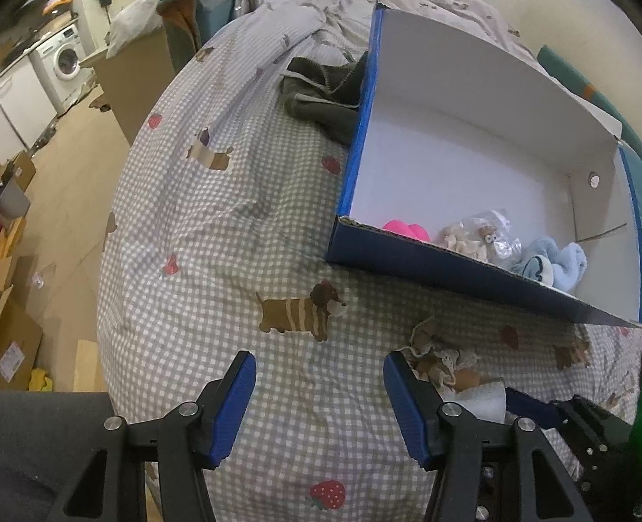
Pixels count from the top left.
Locate the dark grey garment and estimate the distance from the camera (centimeters).
Answer: [322, 94], 30.8 cm
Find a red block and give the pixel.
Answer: Not in the image
Point to the checked bedsheet.
Answer: [234, 231]
